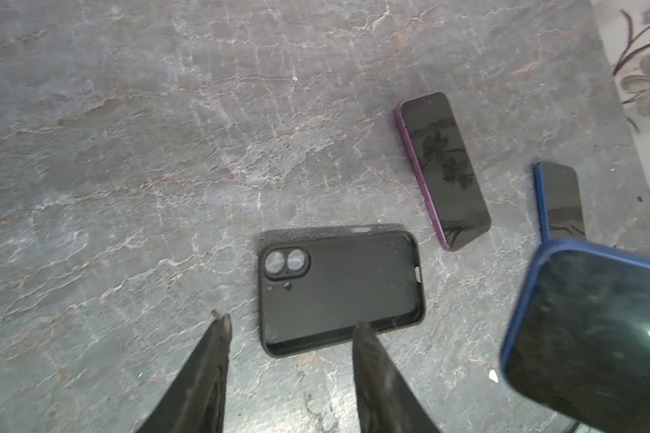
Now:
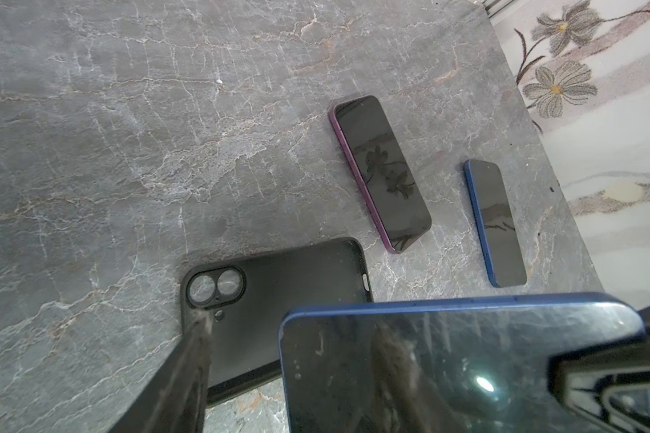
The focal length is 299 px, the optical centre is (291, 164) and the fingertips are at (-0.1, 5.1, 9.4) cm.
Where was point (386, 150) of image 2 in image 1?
[447, 136]
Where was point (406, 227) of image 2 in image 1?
[461, 218]
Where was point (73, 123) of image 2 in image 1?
[179, 117]
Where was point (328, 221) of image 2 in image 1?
[386, 214]
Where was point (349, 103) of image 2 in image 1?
[415, 100]
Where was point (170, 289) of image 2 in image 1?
[250, 259]
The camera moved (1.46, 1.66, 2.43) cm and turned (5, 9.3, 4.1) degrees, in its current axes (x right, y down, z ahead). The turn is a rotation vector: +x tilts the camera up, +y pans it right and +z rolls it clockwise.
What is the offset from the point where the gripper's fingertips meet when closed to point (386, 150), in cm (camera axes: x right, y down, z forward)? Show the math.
Match in image 1: (447, 136)
Lens distortion: small
Corrected for the turn = (447, 136) rotated by (-5, -9.3, -4.1) degrees = (388, 155)
Shift in y = 155 - 150 = 5 px, too small to triangulate
Depth: about 31.0 cm
Right of the camera: about 9.9 cm
Down from the camera: about -1.3 cm
Offset = (right, down, depth) - fingertips = (9.9, -1.3, 31.0) - (-0.1, 5.1, 9.4) = (10.0, -6.4, 21.6) cm
If I closed now, would that point be between the fingertips? no
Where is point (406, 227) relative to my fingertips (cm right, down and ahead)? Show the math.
Match in image 1: (461, 218)
Lens distortion: small
Corrected for the turn = (461, 218) rotated by (-5, -9.3, -4.1) degrees = (408, 230)
Shift in y = 230 - 227 = 3 px, too small to triangulate
Depth: about 29.3 cm
Right of the camera: about 11.3 cm
Down from the camera: about 5.8 cm
Offset = (right, down, depth) - fingertips = (11.3, 5.8, 29.3) - (-0.1, 5.1, 9.4) = (11.4, 0.7, 19.9) cm
If I closed now, would that point be between the fingertips? no
